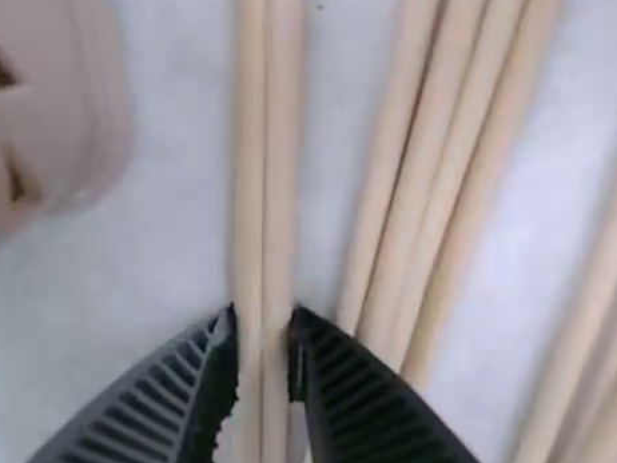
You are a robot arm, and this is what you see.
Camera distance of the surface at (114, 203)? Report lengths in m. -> It's roughly 0.107 m from the lens.
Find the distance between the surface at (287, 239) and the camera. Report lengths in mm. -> Approximately 110 mm.
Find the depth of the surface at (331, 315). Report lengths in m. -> That's 0.122 m.
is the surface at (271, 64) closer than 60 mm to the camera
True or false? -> False
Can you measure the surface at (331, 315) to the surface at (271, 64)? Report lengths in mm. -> Approximately 52 mm.
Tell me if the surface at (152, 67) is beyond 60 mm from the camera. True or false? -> True
